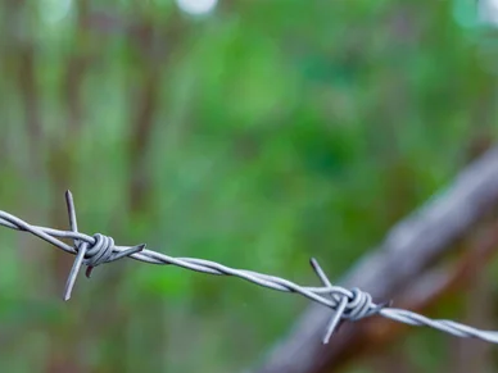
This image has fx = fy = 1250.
Operator: Tell me the distance from the viewpoint to the sharp spike on wire located at (77, 245). (Unit: cm) Reply in plain English.
Robot: The distance from the camera to the sharp spike on wire located at (77, 245) is 42.1cm.
